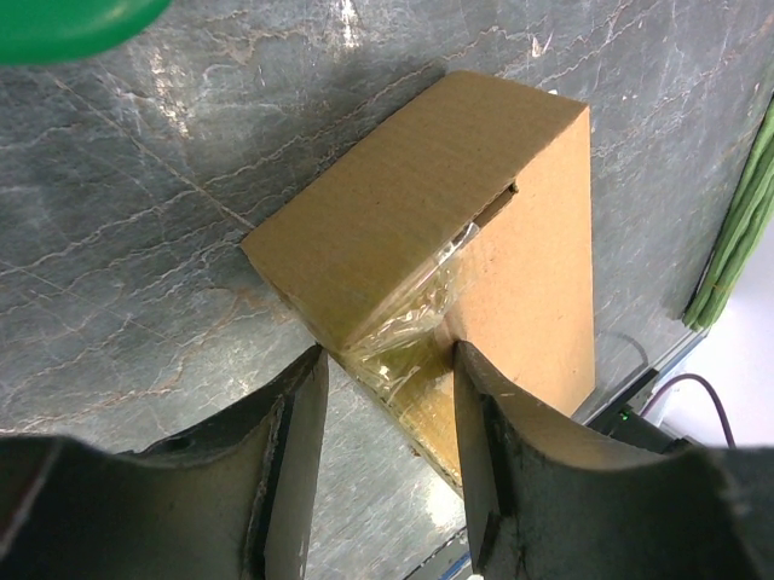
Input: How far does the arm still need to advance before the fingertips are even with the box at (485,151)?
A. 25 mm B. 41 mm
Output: A
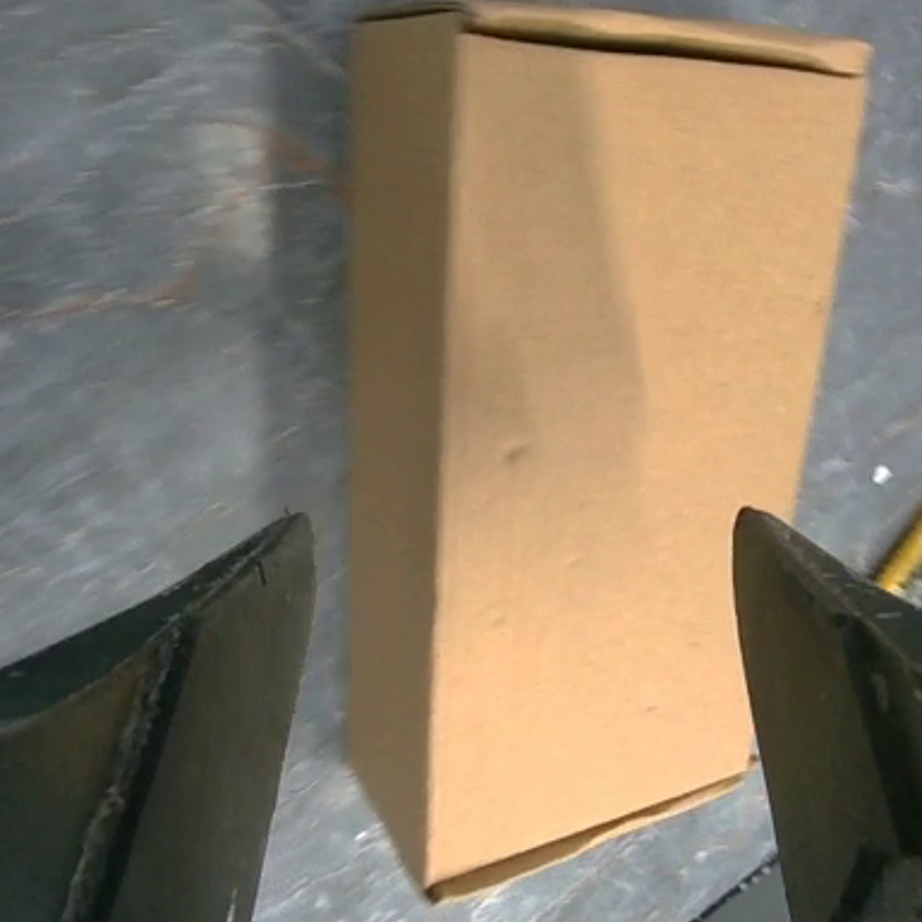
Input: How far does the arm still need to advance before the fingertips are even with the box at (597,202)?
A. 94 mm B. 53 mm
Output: B
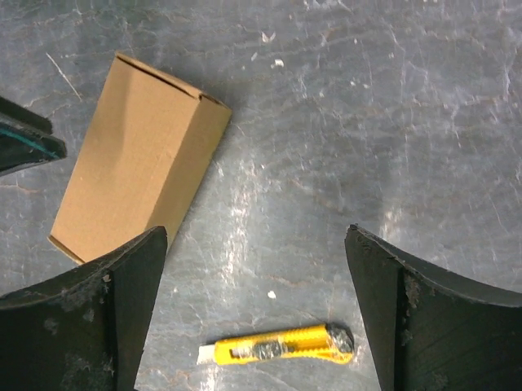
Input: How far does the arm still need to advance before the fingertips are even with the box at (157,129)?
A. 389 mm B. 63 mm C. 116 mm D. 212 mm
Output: C
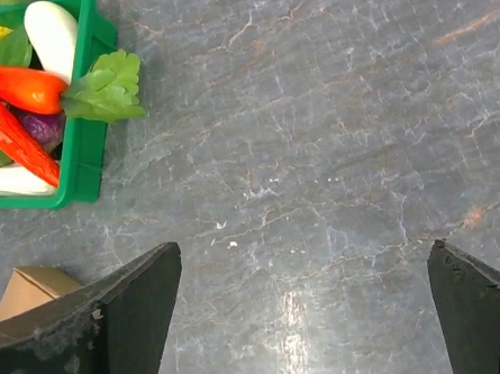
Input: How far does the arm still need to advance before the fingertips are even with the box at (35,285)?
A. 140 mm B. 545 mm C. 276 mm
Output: A
